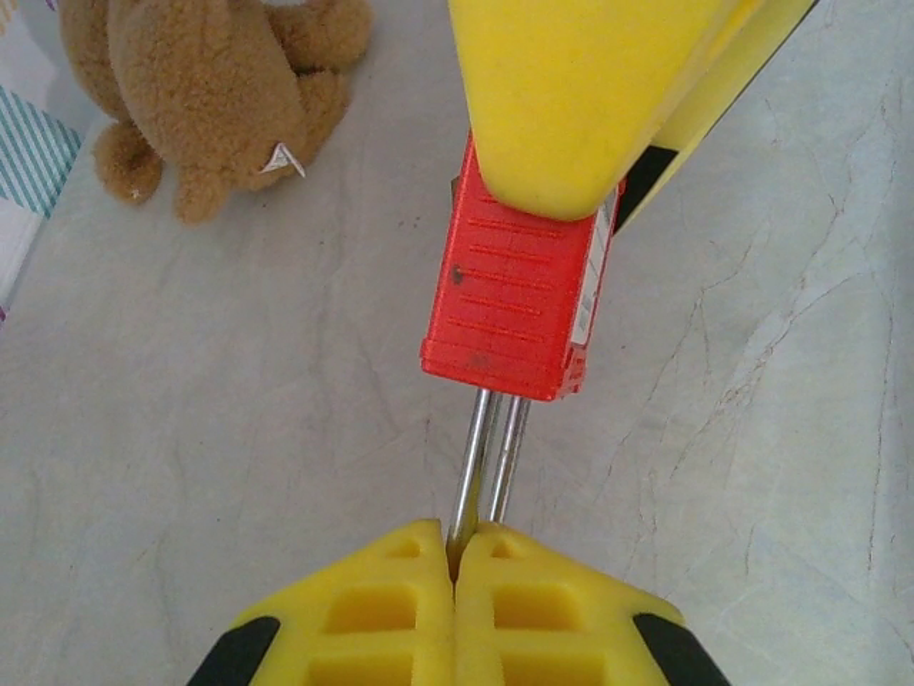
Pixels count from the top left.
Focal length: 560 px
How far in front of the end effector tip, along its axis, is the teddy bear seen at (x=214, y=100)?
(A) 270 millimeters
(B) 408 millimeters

(A) 270 millimeters

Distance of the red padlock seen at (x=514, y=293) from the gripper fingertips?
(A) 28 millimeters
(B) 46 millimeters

(B) 46 millimeters

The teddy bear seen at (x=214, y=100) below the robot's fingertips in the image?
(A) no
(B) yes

(A) no

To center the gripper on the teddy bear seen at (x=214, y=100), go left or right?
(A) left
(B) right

(A) left

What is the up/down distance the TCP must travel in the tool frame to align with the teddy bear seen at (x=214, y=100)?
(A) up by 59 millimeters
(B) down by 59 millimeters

(A) up by 59 millimeters

